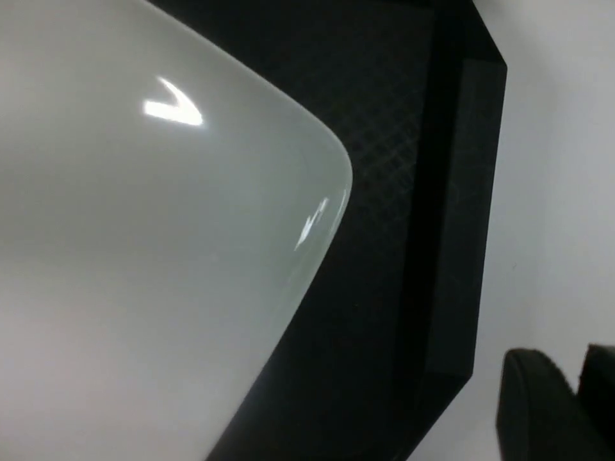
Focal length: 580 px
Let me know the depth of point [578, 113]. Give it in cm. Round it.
The depth is 34 cm.
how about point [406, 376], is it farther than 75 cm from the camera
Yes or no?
No
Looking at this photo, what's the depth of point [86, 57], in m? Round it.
It's roughly 0.31 m from the lens.
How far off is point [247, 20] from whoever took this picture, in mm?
325 mm, roughly.
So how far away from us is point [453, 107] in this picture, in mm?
Its depth is about 304 mm.
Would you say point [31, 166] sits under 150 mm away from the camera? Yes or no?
No
